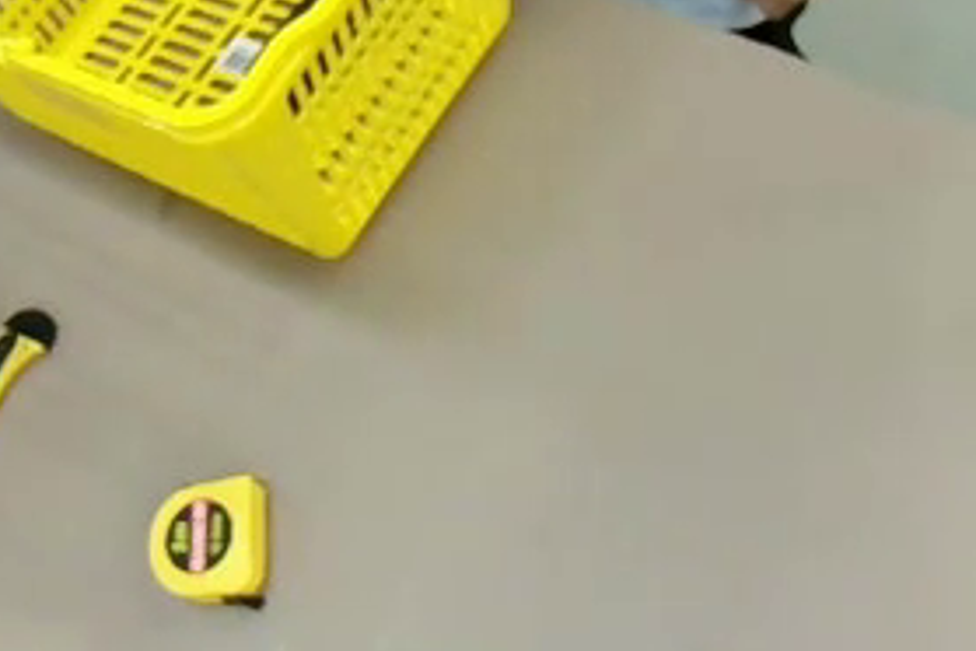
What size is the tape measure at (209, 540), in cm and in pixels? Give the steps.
Actual size: about 5.8 cm
Endpoints: (209, 484), (209, 600)
Apparent size = 600 - 484 = 116 px
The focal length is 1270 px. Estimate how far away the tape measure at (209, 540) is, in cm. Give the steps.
Depth = focal length * actual size / apparent size = 1270 * 5.8 / 116 = 63.5 cm
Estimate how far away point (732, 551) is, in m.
0.575
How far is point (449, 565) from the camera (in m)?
0.608
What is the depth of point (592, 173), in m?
0.675
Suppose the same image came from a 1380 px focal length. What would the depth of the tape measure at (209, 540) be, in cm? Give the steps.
Depth = focal length * actual size / apparent size = 1380 * 5.8 / 116 = 69.0 cm
